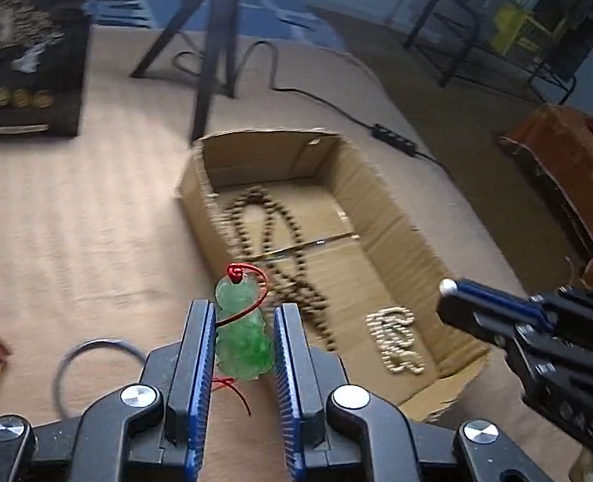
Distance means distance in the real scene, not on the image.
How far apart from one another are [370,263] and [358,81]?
394 mm

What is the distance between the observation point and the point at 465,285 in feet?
0.687

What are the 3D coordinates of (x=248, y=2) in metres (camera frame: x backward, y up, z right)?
(-0.747, 0.468, -0.084)

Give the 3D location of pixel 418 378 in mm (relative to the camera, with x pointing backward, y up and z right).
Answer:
(-351, -120, 109)

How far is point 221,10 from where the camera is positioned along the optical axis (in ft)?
1.157

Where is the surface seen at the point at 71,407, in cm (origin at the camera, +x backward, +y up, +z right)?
(-22.6, -10.8, -13.6)

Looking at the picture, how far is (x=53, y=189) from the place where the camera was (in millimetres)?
311

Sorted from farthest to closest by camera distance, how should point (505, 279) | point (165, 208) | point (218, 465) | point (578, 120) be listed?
point (578, 120), point (505, 279), point (165, 208), point (218, 465)

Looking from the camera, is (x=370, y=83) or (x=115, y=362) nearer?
(x=115, y=362)

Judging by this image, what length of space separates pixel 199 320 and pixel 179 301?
0.683 feet

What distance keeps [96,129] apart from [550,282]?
1.369 m

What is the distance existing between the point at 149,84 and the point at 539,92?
3380mm

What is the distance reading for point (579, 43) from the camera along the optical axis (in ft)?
6.361

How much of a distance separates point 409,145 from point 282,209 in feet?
0.909

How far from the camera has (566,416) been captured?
0.428 ft

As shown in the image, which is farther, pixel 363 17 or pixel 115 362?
pixel 363 17

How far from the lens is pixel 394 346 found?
357 millimetres

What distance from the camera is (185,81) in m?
0.478

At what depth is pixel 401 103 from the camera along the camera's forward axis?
1.521 metres

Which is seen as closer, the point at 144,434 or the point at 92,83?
the point at 144,434

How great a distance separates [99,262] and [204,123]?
190 mm

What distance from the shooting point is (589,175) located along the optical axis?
1.384 meters

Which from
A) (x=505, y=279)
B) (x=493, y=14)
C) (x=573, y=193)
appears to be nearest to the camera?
(x=505, y=279)
